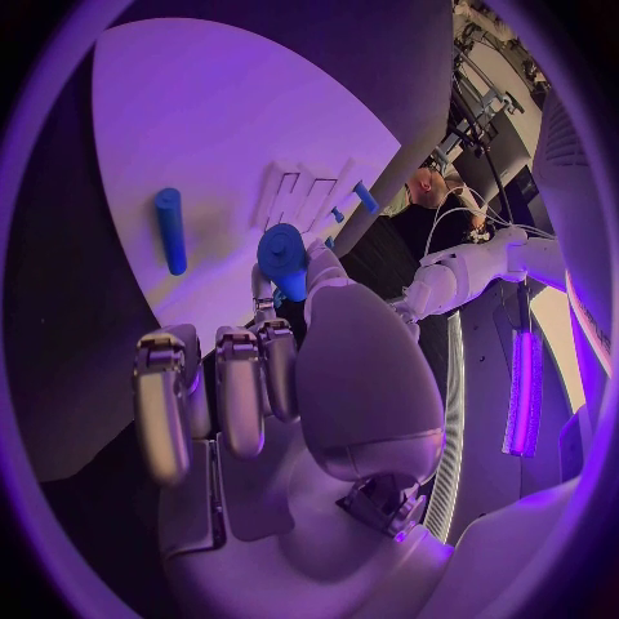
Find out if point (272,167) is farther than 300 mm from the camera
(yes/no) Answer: No
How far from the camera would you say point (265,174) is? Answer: 116 mm
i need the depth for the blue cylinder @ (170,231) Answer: 73 mm
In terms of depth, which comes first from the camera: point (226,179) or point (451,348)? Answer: Point (226,179)
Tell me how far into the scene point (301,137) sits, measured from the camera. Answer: 109 mm
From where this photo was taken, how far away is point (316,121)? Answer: 105 mm
